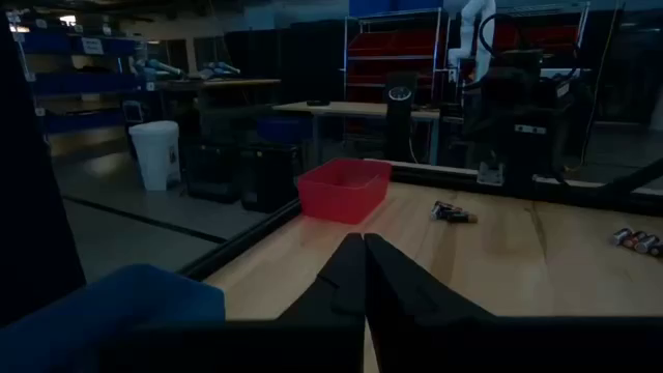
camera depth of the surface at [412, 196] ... 696 mm.
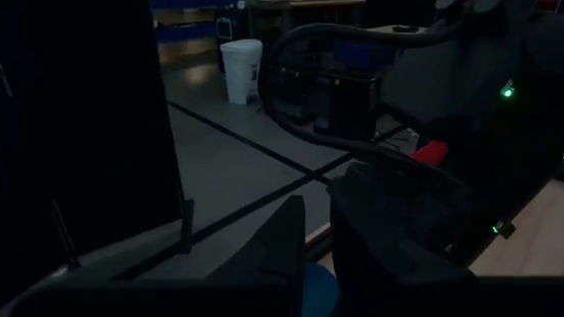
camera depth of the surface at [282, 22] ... 3454 mm.
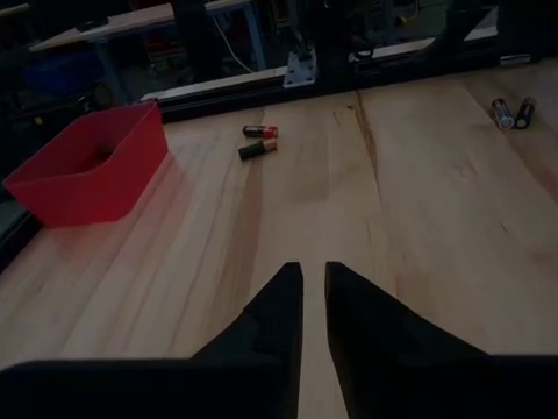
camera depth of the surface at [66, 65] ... 2857 mm.
